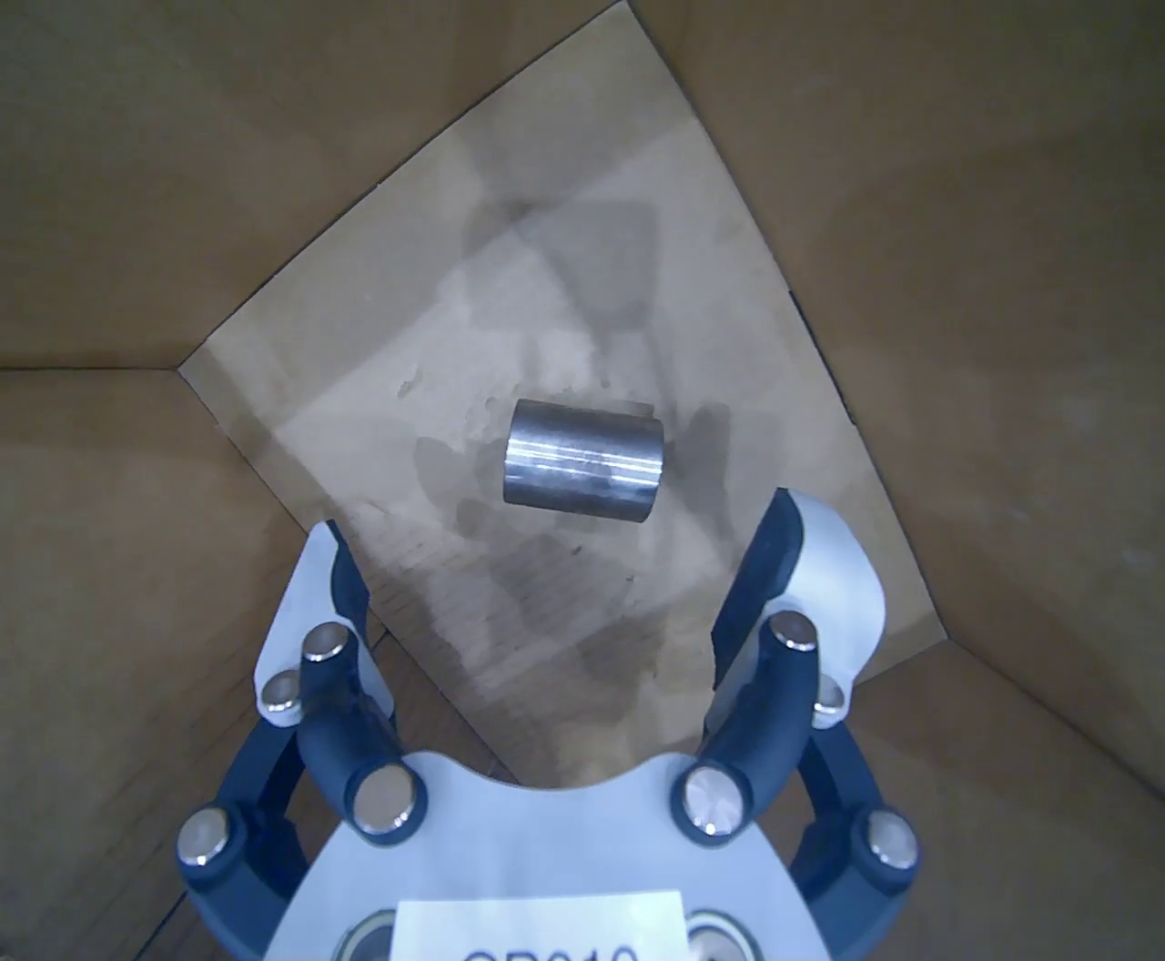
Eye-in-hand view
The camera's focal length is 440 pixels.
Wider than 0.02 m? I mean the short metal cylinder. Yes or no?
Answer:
yes
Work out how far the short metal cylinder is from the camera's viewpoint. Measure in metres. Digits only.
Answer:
0.131
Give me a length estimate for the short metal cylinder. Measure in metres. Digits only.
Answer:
0.047
